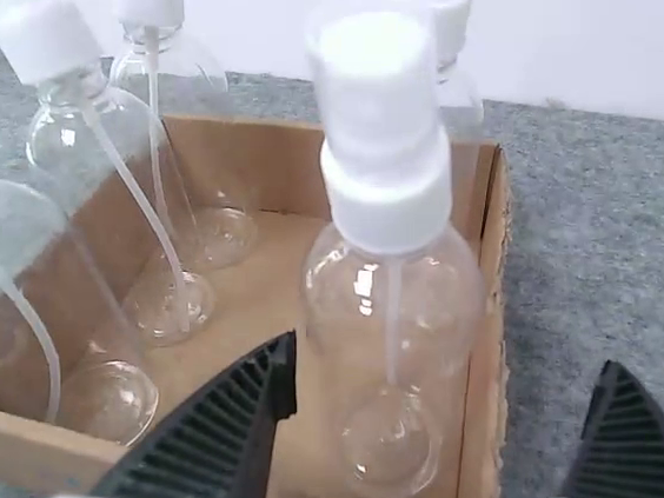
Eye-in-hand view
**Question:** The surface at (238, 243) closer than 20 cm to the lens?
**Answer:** no

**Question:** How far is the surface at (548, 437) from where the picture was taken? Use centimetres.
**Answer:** approximately 22.6 cm

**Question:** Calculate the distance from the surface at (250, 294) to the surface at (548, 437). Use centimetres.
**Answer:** approximately 16.1 cm

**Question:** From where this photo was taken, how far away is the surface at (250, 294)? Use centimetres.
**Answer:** approximately 28.9 cm

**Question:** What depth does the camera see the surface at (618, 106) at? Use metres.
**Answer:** approximately 0.393 m

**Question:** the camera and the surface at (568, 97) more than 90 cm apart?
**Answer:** no

